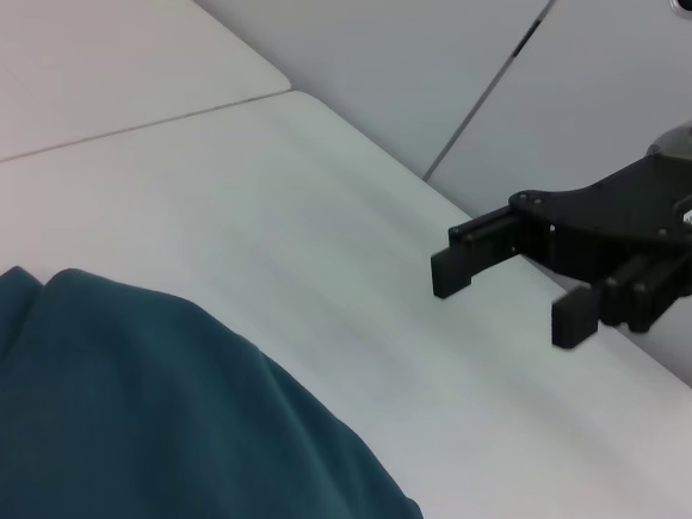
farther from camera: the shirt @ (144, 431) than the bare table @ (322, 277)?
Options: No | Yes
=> No
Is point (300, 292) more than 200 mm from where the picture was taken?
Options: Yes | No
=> Yes
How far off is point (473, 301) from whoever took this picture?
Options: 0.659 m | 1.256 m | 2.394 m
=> 0.659 m
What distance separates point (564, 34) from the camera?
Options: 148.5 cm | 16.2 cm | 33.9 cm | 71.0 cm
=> 71.0 cm
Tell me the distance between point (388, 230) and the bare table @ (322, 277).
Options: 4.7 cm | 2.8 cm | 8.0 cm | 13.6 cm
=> 13.6 cm
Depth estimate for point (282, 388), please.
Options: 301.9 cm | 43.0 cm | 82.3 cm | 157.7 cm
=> 43.0 cm
